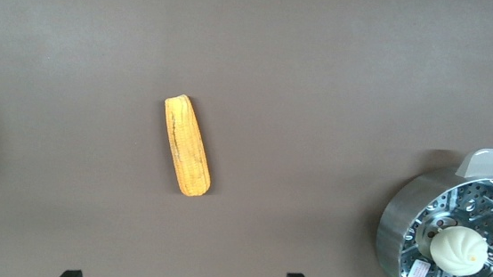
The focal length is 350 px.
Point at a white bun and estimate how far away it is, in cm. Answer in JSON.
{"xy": [457, 248], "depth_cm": 51.4}
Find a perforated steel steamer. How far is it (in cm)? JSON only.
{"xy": [404, 235], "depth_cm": 49.2}
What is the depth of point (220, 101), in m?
0.540
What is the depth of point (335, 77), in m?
0.529
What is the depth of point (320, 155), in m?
0.553
